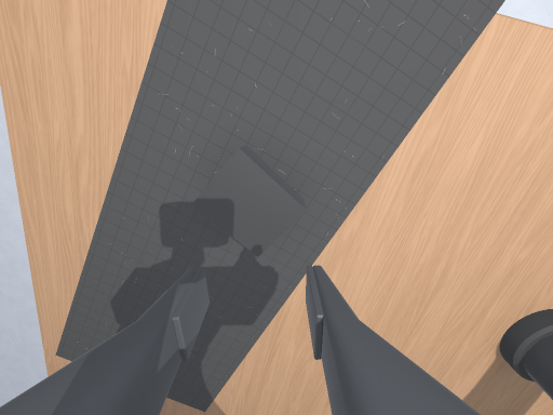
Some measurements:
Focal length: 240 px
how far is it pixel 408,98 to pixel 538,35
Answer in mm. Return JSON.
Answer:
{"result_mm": 95}
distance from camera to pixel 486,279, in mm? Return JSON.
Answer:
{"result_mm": 245}
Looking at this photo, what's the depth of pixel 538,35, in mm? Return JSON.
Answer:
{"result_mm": 173}
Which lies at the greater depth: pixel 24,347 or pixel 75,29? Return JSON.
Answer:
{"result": "pixel 24,347"}
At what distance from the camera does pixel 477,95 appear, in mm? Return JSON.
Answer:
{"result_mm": 187}
